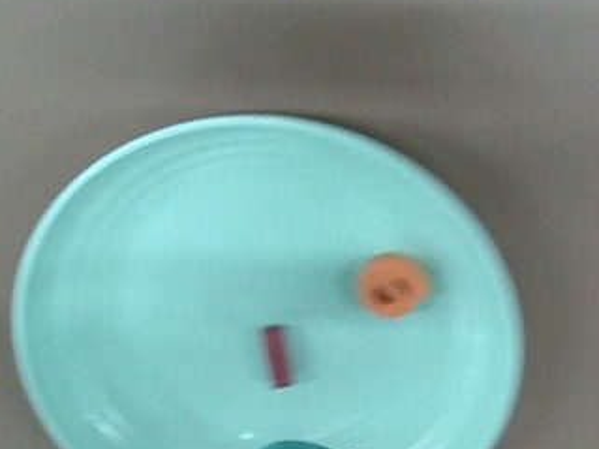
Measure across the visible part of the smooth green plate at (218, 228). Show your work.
Real size ≈ 19.4 cm
Opposite edges: (12, 321), (519, 317)
Size in the image = √((519 − 12)² + (321 − 317)²) = 507 px
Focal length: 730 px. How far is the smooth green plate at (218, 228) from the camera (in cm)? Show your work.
Depth = focal length × real size ÷ size in the image = 730 × 19.4 ÷ 507 = 27.9 cm
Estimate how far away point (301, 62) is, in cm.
26.6
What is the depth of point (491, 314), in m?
0.279
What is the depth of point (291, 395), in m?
0.314
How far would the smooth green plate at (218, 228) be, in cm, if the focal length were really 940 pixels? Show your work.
Depth = focal length × real size ÷ size in the image = 940 × 19.4 ÷ 507 = 36.0 cm
